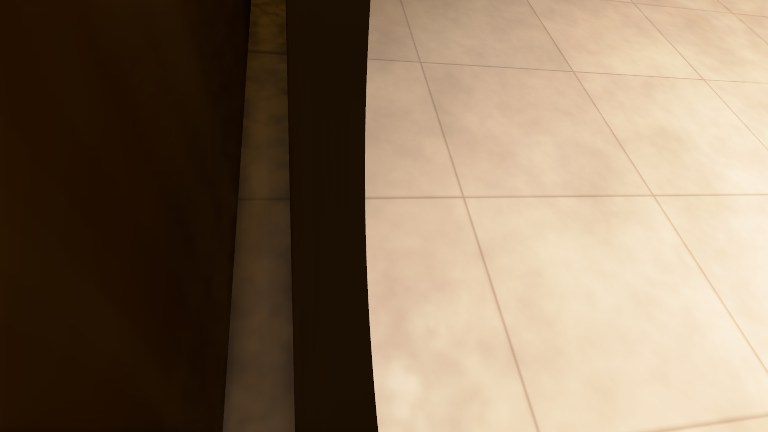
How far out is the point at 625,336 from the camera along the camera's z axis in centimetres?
65.3

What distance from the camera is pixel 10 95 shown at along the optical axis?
0.12 m

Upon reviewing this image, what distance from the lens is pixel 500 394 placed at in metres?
0.57

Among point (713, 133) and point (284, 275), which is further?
point (713, 133)

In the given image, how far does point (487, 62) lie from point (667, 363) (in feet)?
2.41

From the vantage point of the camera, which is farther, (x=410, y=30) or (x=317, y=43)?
(x=410, y=30)

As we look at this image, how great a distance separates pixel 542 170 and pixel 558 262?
21.1 cm

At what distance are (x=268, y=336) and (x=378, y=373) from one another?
15.1cm

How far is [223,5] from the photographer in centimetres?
56.1

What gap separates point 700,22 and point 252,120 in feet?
4.82

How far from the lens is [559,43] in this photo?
1161 millimetres

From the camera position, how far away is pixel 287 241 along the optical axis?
0.66 metres

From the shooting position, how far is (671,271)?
0.74 meters

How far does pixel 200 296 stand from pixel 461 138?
618 mm

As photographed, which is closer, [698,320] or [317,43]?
[317,43]

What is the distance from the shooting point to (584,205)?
807 millimetres

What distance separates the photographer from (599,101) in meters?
1.02

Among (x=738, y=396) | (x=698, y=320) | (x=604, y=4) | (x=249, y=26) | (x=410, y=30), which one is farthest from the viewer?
(x=604, y=4)

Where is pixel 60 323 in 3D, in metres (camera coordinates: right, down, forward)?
(-0.111, 0.037, 0.148)

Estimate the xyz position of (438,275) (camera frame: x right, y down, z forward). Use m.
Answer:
(0.083, 0.091, 0.663)

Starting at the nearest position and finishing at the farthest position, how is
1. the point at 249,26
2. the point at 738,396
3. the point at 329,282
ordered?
1. the point at 329,282
2. the point at 738,396
3. the point at 249,26

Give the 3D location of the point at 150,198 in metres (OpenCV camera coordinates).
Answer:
(-0.133, -0.010, 0.248)

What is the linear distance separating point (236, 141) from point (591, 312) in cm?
61.1
